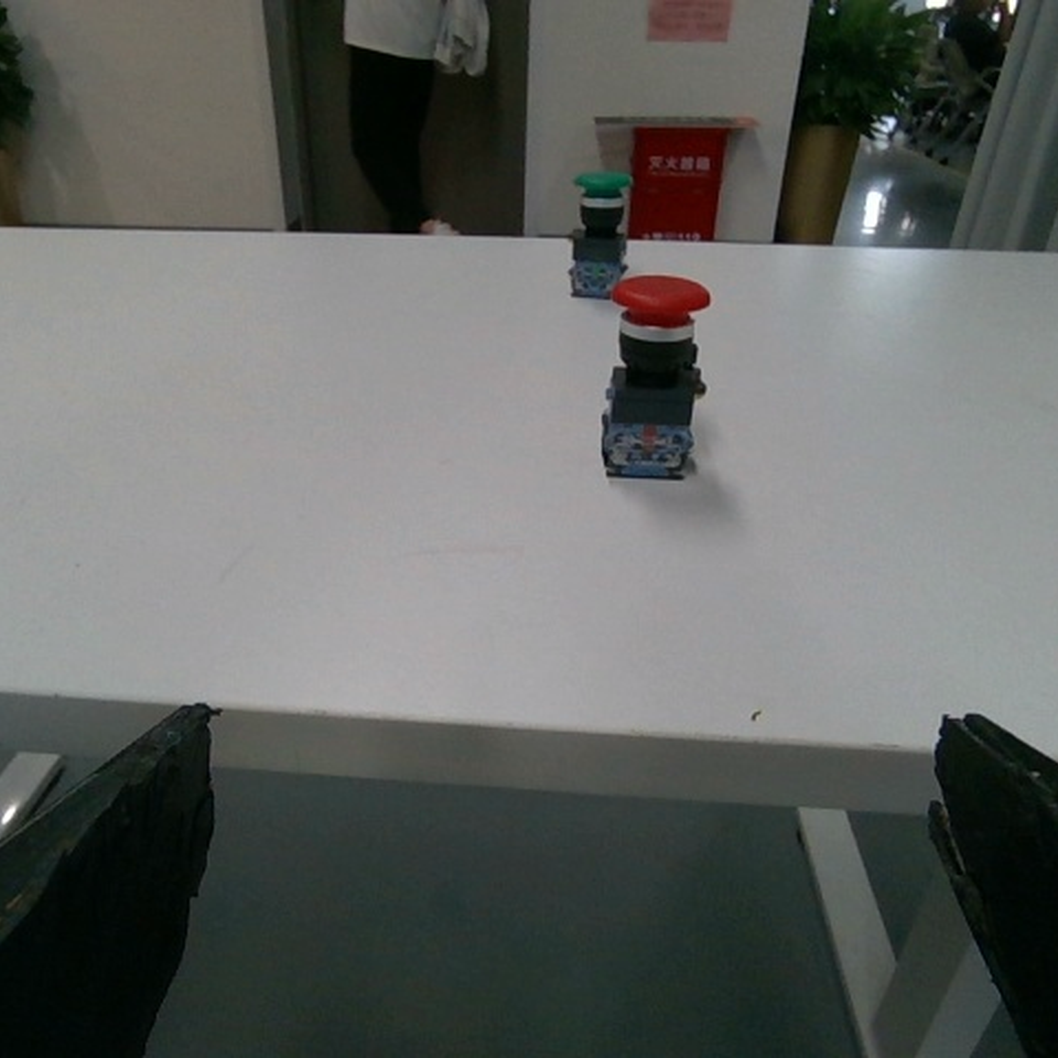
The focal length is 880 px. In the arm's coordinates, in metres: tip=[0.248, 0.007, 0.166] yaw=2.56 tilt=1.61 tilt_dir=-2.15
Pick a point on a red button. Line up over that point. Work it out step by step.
Red button: pixel (655, 380)
Where the gripper would land: below the image
Offset right in the image ~ 0.052 m
Offset up in the image ~ 0.246 m
Image right, in the arm's axes = (cos(yaw), sin(yaw)) = (cos(2.56), sin(2.56)) = (-0.836, 0.549)
Image up, in the arm's axes = (-sin(yaw), cos(yaw)) = (-0.549, -0.836)
Move = offset right * image right + offset up * image up = 0.052 * (-0.836, 0.549) + 0.246 * (-0.549, -0.836) = (-0.179, -0.177) m
Target = tip + move = (0.248, 0.007) + (-0.179, -0.177) = (0.069, -0.170) m
Length of the move = sqrt((-0.179)**2 + (-0.177)**2) = 0.252 m
Lined up already (within 0.02 m)? 0.252 >= 0.02, so no
